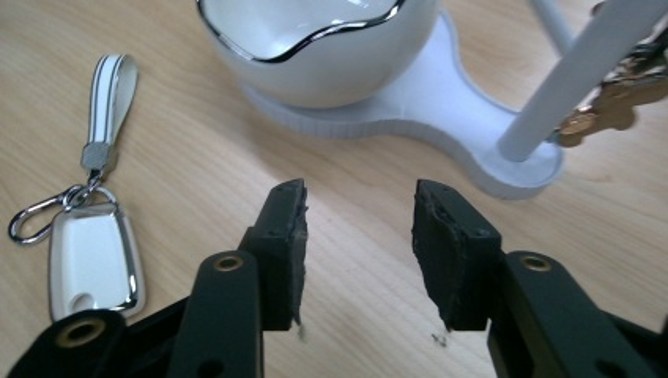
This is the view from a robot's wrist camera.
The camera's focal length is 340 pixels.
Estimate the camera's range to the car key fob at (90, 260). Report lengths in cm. 17.4
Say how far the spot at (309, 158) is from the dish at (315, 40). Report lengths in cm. 8.6
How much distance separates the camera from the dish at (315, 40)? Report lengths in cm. 14.5
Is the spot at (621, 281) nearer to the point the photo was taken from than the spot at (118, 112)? Yes.
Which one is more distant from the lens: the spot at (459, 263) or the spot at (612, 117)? spot at (612, 117)
